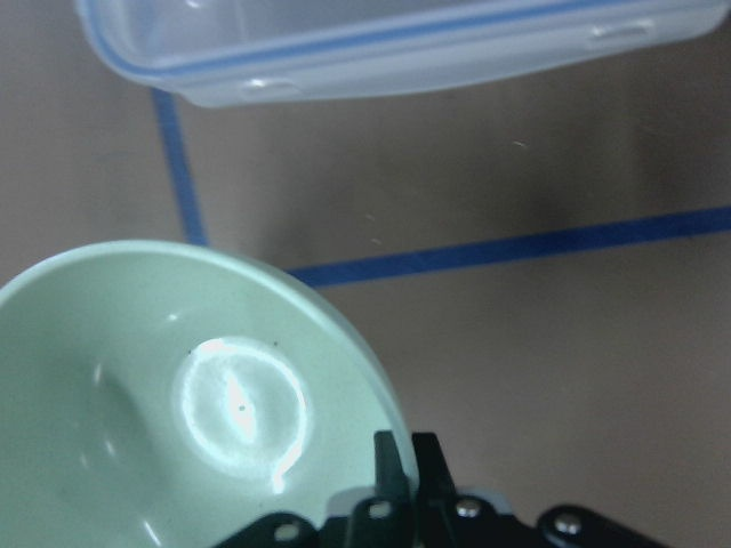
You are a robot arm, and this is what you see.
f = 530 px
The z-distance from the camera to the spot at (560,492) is 24.0 centimetres.
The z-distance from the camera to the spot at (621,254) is 22.0 centimetres.
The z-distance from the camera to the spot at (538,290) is 22.7 centimetres.
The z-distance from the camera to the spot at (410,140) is 22.3 centimetres.
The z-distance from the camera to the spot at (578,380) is 23.1 centimetres.
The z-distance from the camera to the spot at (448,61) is 15.8 centimetres.
